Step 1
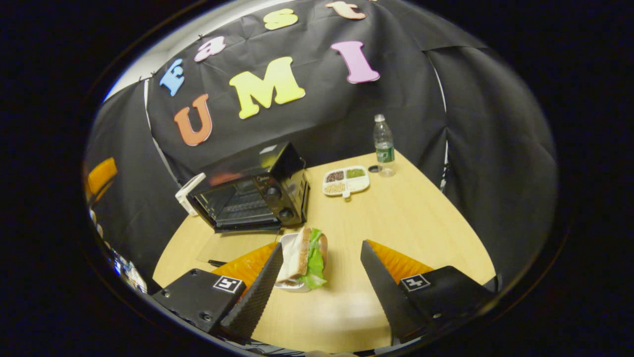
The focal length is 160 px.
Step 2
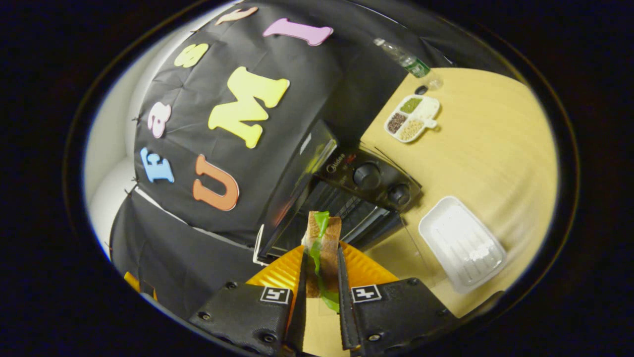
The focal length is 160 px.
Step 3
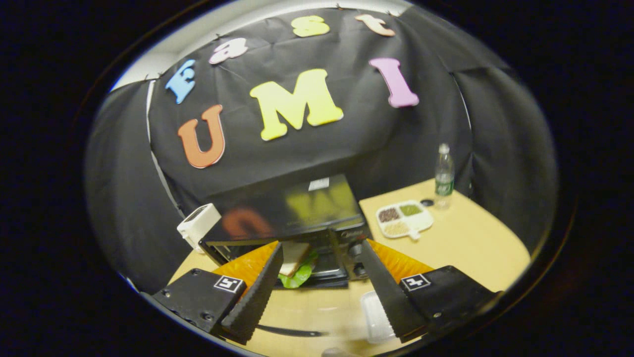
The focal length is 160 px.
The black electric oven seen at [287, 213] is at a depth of 12 inches.
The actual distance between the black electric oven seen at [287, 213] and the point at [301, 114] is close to 18 inches.
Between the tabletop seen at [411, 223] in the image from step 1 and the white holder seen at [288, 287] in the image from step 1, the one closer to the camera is the white holder.
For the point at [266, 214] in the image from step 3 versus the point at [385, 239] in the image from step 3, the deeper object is the point at [385, 239] in the image from step 3.
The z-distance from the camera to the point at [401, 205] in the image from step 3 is 19 inches.
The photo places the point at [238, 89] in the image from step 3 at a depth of 21 inches.
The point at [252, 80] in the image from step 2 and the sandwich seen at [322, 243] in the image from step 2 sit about 27 inches from each other.
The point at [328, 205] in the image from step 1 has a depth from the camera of 19 inches.
